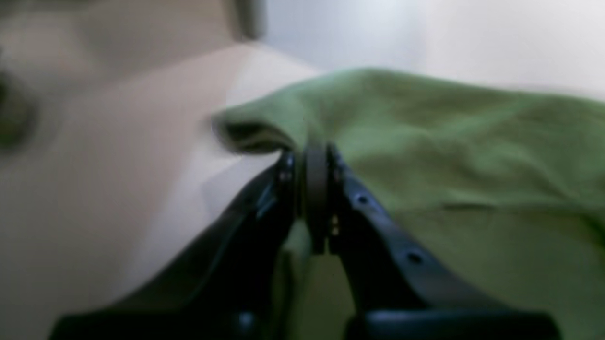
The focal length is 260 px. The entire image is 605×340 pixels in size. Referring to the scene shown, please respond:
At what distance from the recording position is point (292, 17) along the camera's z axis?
0.289 meters

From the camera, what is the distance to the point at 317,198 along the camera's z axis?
10.2cm

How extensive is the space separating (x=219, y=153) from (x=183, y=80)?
0.300 feet

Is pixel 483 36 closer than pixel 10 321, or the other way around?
pixel 10 321

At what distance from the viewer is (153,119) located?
250 millimetres

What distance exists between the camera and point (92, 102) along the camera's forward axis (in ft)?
0.844

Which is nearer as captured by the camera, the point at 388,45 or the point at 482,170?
the point at 482,170

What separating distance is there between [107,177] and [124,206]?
0.033m

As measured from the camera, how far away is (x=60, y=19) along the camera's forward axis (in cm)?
29.3

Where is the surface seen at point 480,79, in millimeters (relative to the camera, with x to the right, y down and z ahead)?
(178, -91, 255)

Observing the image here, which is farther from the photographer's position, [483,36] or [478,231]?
[483,36]

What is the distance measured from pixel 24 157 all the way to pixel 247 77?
21.7 cm

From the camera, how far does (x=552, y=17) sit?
0.281 meters

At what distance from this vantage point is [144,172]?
233 millimetres

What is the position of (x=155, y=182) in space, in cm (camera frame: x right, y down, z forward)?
(-12.8, 1.1, 23.0)

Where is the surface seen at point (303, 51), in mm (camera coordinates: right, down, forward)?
(1, -124, 274)

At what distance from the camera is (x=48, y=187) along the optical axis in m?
0.232

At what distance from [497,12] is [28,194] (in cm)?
50.4

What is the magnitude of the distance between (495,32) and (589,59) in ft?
0.332

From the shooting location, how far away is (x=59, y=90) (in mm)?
263

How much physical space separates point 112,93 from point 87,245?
0.145 meters
